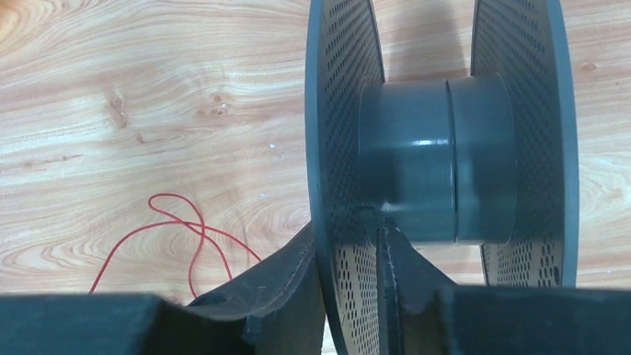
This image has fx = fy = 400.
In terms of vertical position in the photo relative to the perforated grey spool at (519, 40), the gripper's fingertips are further down.
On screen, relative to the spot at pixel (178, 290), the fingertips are higher.
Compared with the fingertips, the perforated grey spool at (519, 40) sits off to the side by 5.8 cm to the right.
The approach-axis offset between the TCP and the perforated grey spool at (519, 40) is 4.0 cm.
